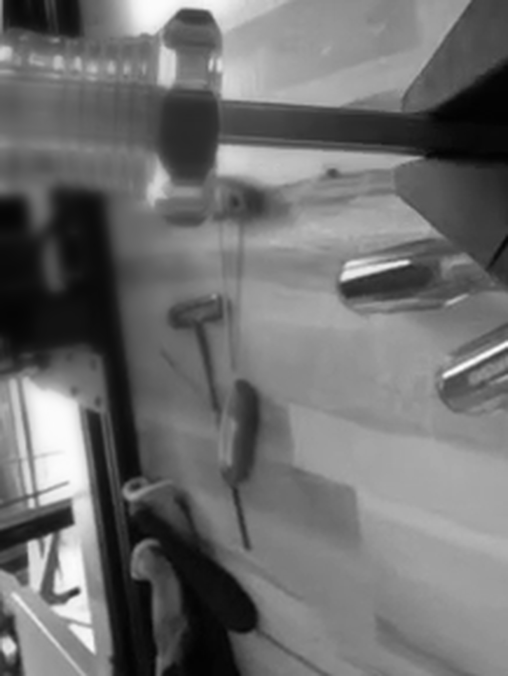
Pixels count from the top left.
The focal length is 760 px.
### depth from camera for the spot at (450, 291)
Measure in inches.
Approx. 12.7 inches.

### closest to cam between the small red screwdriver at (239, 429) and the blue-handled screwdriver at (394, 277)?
The blue-handled screwdriver.

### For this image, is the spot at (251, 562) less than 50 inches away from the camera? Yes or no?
Yes.

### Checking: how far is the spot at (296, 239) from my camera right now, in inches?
Approx. 16.7 inches.

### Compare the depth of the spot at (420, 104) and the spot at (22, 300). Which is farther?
The spot at (22, 300).

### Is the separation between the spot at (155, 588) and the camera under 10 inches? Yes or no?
No.

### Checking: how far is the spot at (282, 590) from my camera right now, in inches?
Approx. 20.2 inches.

